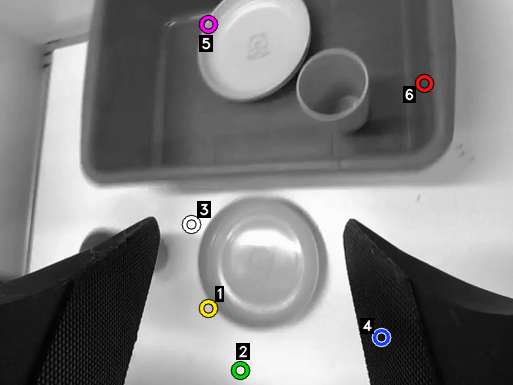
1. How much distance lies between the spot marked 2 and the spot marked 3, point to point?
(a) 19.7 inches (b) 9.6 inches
(b)
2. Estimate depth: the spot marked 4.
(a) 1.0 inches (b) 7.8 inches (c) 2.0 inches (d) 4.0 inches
(d)
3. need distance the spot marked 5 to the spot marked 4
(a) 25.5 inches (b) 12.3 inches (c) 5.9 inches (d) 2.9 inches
(a)
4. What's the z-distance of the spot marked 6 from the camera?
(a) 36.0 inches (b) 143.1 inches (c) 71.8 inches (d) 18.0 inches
(d)
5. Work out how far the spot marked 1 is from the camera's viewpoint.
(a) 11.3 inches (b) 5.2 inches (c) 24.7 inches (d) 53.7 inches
(c)
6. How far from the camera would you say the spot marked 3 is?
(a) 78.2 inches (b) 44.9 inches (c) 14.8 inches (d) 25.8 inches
(d)
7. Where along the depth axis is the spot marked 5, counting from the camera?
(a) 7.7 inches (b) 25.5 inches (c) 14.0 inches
(b)
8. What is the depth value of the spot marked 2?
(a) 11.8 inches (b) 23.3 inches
(b)
